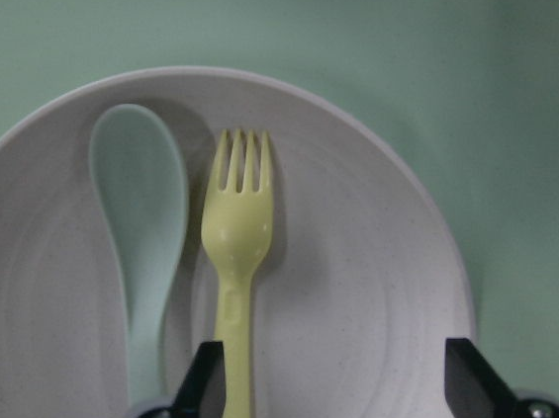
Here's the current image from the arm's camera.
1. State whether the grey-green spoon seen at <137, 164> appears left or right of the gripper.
left
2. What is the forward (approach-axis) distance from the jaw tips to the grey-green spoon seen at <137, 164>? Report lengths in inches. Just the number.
0.9
